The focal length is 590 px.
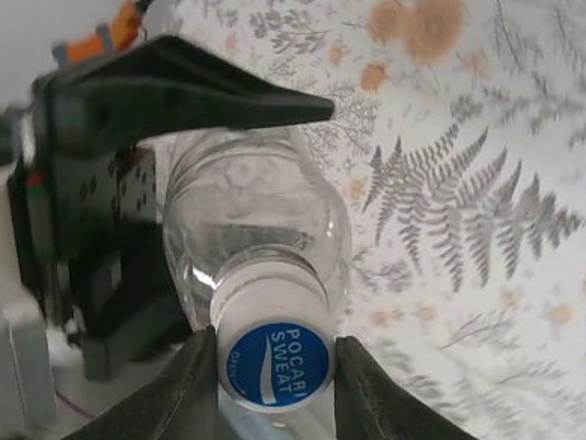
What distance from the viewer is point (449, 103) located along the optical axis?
386mm

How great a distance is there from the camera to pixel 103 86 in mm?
180

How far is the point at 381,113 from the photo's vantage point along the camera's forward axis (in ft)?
1.41

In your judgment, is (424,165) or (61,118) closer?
(61,118)

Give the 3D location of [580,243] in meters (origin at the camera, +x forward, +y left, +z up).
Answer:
(0.319, -0.155, -0.013)

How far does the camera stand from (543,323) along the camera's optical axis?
0.33 metres

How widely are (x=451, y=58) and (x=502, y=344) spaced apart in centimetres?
18.3

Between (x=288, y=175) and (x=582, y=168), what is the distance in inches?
7.71

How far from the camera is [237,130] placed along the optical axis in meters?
0.23

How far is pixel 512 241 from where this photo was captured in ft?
1.15

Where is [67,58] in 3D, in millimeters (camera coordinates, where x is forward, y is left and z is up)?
(697, 262, 187)

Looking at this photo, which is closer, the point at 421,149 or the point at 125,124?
the point at 125,124

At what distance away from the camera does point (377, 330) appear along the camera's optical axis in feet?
1.39

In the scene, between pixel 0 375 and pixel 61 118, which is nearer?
pixel 0 375

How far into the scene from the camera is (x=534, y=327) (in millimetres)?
336

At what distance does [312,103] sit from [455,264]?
17.8cm

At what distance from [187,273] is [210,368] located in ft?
0.21

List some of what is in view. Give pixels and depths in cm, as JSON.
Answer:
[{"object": "white bottle cap", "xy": [271, 362], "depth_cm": 11.7}]
